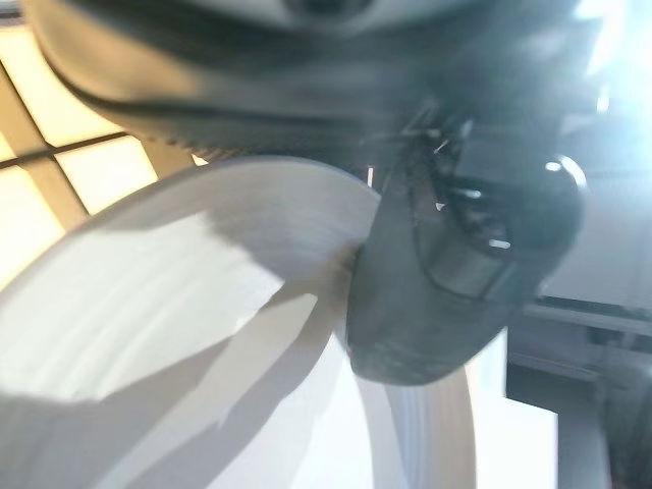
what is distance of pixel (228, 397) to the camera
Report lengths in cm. Approx. 9.3 centimeters.
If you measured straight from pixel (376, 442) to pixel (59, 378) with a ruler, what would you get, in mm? Approx. 105 millimeters.
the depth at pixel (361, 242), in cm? Approx. 8.8 centimeters.
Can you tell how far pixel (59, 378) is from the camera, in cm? Approx. 6.3 centimeters.
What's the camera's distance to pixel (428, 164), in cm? Approx. 5.5 centimeters.
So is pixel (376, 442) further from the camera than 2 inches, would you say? Yes.
